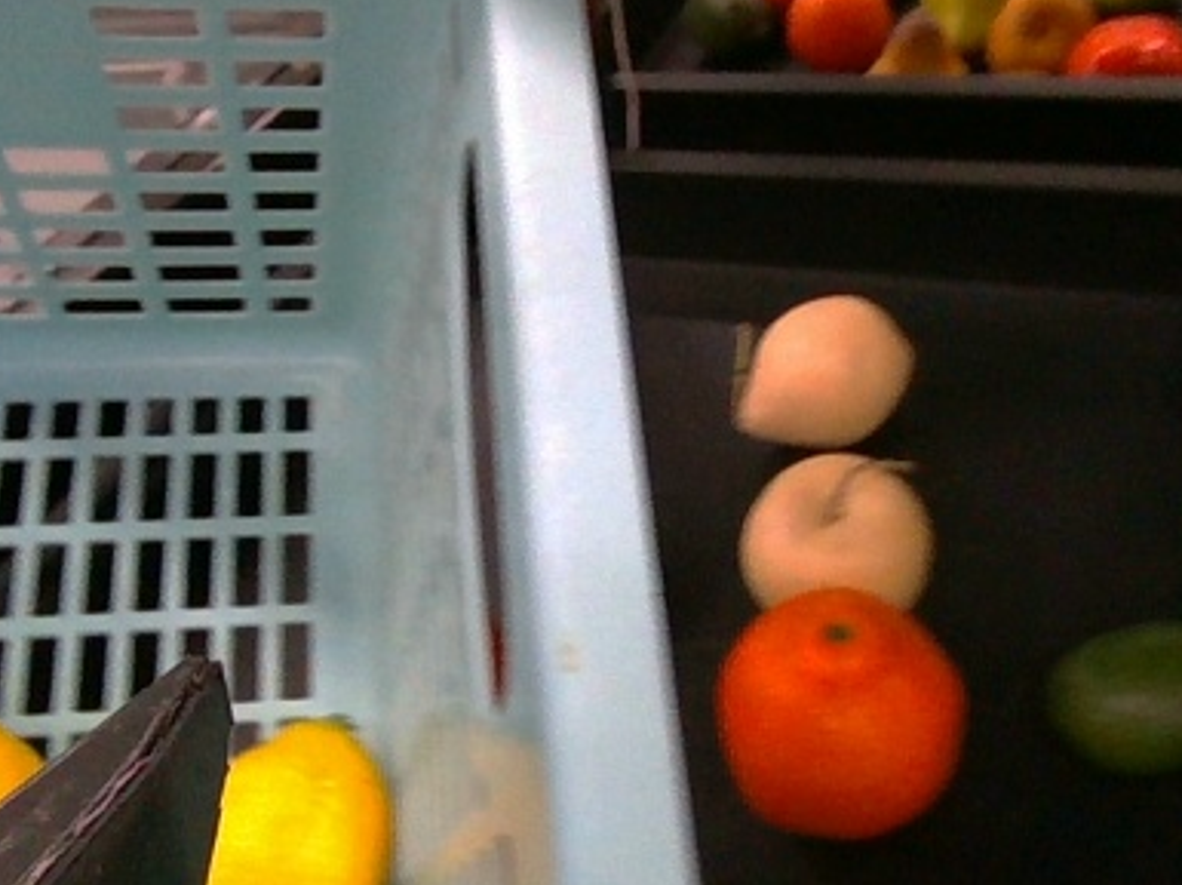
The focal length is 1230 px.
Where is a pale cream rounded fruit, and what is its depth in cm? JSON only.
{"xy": [839, 523], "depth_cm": 57.0}
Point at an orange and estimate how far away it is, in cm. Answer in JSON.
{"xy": [839, 696], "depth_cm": 46.7}
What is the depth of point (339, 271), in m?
0.352
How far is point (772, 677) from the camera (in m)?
0.477
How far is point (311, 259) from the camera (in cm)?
34.8
